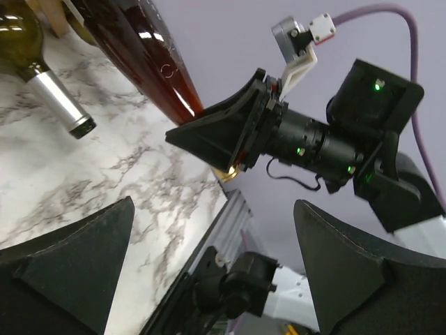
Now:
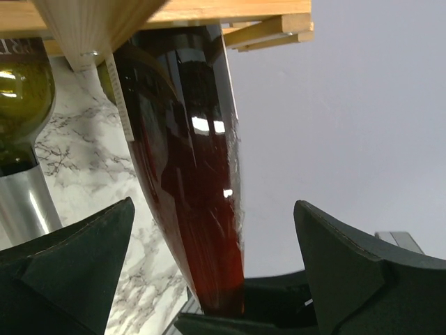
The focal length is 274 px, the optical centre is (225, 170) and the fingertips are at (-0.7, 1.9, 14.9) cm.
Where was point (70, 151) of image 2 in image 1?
[81, 93]
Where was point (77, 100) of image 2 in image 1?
[71, 58]
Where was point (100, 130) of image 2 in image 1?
[96, 76]
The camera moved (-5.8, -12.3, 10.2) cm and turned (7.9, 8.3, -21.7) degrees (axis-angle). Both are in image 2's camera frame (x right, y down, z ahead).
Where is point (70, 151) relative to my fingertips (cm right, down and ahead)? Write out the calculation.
Same point in image 1: (81, 93)
Lens distortion: small
Corrected for the turn = (81, 93) rotated by (-7.9, -8.3, 21.7) degrees = (69, 71)
Shift in y = 71 - 151 = -80 px
Pixels from centre = 71 - 170 = -99 px
Depth = (focal length * move down - pixels from centre * move ahead) / shift = (274 * (-12.3) - (-99) * 10.2) / (-80) = (-3370.2 - (-1009.8)) / (-80) = -2360.4 / (-80) = 29.5 cm
Right of the camera: about -16.9 cm
Down from the camera: about -2.2 cm
From the fingertips = (right, down, depth) - fingertips = (-16.9, -2.2, 29.5) - (-0.7, 1.9, 14.9) = (-16.2, -4.1, 14.6) cm
Between the fingers? no
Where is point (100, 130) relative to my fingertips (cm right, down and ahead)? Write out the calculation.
Same point in image 1: (96, 76)
Lens distortion: small
Corrected for the turn = (96, 76) rotated by (-7.9, -8.3, 21.7) degrees = (92, 62)
Shift in y = 62 - 130 = -68 px
Pixels from centre = 62 - 170 = -108 px
Depth = (focal length * move down - pixels from centre * move ahead) / shift = (274 * (-12.3) - (-108) * 10.2) / (-68) = (-3370.2 - (-1101.6)) / (-68) = -2268.6 / (-68) = 33.4 cm
Right of the camera = (x - centre x) * depth / focal length = (100 - 225) * 33.4 / 274 = -15.2 cm
Down from the camera = (y - centre y) * depth / focal length = (130 - 170) * 33.4 / 274 = -4.9 cm
From the fingertips = (right, down, depth) - fingertips = (-15.2, -4.9, 33.4) - (-0.7, 1.9, 14.9) = (-14.5, -6.8, 18.5) cm
Between the fingers? no
